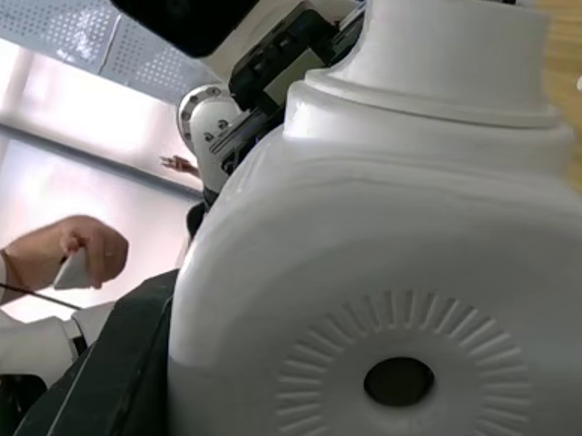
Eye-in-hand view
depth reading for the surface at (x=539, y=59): 6.7 cm
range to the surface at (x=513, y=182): 6.2 cm
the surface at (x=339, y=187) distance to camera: 6.2 cm
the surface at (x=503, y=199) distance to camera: 6.0 cm
